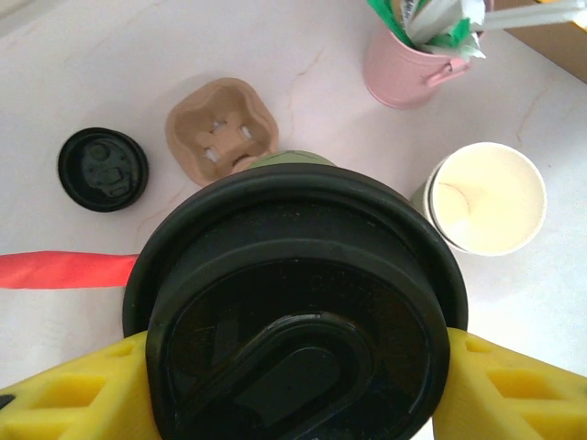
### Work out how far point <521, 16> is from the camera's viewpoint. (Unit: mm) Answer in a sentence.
Point <521, 16> sits 264 millimetres from the camera.

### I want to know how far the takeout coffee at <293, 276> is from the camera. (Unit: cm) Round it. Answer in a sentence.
In camera coordinates, the takeout coffee at <293, 276> has a depth of 7 centimetres.

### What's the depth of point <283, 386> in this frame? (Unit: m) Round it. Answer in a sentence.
Seen from the camera, point <283, 386> lies at a depth of 0.08 metres.

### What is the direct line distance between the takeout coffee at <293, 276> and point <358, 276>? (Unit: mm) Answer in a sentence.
In the real scene, the takeout coffee at <293, 276> and point <358, 276> are separated by 13 millimetres, point to point.

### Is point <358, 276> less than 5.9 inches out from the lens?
yes

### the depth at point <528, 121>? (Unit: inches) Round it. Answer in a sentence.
In this image, the depth of point <528, 121> is roughly 16 inches.

